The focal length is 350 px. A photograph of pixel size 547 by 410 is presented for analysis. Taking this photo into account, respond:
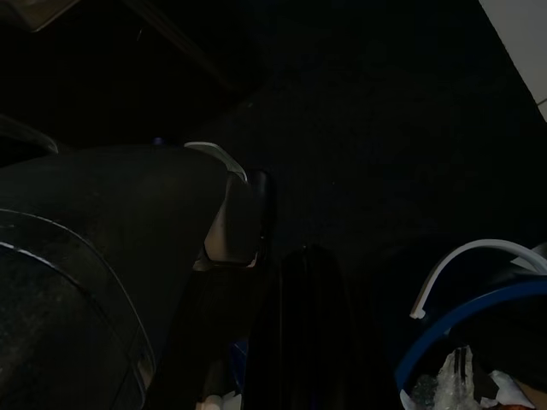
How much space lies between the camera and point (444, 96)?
555mm

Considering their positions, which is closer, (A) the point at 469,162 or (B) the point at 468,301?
(B) the point at 468,301

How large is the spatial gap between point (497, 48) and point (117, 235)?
62.7 centimetres

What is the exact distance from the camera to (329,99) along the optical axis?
0.579 m

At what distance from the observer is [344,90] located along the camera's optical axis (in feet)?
1.886

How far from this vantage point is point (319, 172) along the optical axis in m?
0.590

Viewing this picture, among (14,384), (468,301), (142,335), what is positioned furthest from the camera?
(468,301)

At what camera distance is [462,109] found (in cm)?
55.3

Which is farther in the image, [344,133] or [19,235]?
[344,133]

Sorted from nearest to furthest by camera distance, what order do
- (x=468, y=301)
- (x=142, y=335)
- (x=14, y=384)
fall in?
(x=14, y=384) < (x=142, y=335) < (x=468, y=301)

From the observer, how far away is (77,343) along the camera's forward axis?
97 millimetres

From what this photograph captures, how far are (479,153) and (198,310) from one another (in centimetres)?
54.2

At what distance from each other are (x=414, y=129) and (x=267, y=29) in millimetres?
294

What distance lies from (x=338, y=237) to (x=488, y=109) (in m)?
0.313

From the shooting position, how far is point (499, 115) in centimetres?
54.5

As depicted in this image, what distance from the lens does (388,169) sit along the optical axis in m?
0.577

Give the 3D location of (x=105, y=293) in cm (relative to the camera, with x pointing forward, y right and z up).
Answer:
(10.7, -5.2, -2.9)

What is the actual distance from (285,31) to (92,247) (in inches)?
21.70

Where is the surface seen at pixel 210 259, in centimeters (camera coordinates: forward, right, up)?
(28.7, -5.0, -4.9)

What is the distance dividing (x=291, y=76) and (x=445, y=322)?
1.416 ft

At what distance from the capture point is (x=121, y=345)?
0.358 feet

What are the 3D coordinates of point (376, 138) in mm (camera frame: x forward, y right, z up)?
(576, 174, 101)

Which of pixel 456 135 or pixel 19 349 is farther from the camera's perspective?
pixel 456 135
